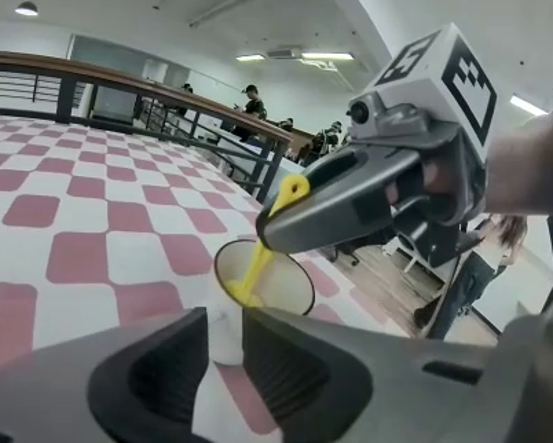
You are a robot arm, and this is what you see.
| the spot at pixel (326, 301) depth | 32 centimetres. |
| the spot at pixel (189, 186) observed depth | 46 centimetres. |
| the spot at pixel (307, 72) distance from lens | 471 centimetres. |
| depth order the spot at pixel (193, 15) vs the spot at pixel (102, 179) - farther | The spot at pixel (193, 15). |
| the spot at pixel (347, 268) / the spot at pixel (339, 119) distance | 358 centimetres. |
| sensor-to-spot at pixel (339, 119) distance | 450 centimetres. |
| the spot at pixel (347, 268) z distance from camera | 241 centimetres. |
